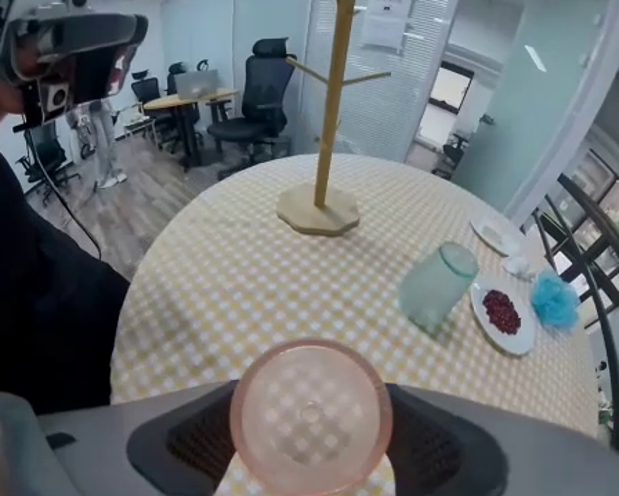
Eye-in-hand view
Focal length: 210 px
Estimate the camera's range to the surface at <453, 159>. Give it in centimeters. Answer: 231.5 centimeters.
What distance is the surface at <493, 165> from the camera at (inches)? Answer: 55.1 inches.
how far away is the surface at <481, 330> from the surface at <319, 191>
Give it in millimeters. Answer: 351 millimeters.
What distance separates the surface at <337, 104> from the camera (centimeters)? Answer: 27.6 centimeters.
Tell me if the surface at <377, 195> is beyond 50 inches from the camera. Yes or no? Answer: No.
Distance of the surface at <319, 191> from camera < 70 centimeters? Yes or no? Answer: Yes.
